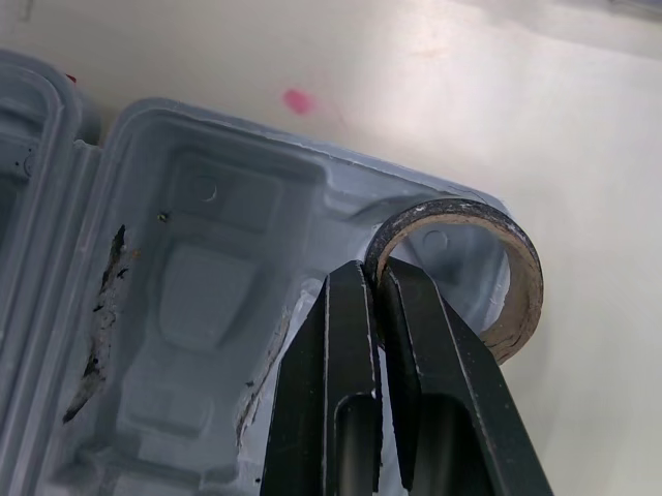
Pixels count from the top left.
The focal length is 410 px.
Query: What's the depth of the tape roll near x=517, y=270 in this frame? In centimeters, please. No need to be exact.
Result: The tape roll near x=517, y=270 lies at roughly 10 cm from the camera.
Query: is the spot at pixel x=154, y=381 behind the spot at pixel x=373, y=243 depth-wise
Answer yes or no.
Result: Yes.
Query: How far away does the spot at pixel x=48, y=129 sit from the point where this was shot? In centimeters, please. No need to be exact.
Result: In camera coordinates, the spot at pixel x=48, y=129 has a depth of 11 cm.
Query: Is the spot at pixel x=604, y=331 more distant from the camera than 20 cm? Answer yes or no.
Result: No.
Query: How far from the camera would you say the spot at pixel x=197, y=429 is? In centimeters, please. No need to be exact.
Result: Measured from the camera, the spot at pixel x=197, y=429 is 13 cm away.
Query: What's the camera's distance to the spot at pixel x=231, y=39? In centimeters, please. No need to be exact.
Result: Relative to the camera, the spot at pixel x=231, y=39 sits at a depth of 12 cm.
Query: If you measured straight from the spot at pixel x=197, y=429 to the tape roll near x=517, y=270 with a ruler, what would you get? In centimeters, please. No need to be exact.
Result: Measured in 3D, the distance from the spot at pixel x=197, y=429 to the tape roll near x=517, y=270 is 11 cm.
